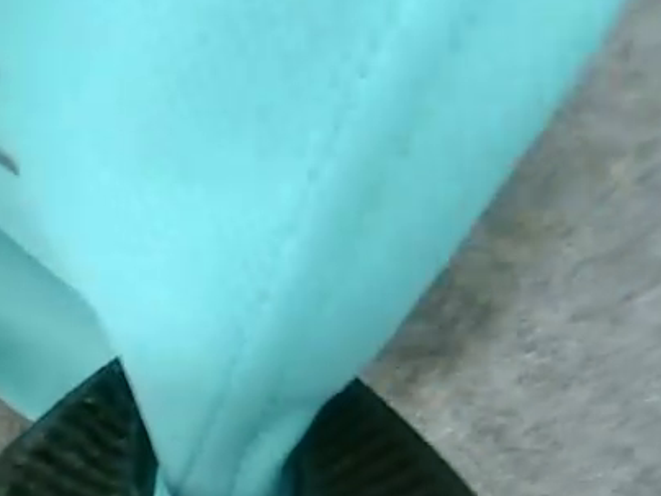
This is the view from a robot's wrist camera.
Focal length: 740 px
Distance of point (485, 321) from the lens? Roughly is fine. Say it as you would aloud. seven inches
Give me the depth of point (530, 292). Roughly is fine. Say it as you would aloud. six inches
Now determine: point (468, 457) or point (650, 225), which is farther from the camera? point (468, 457)
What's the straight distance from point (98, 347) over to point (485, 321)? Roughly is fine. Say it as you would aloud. three inches
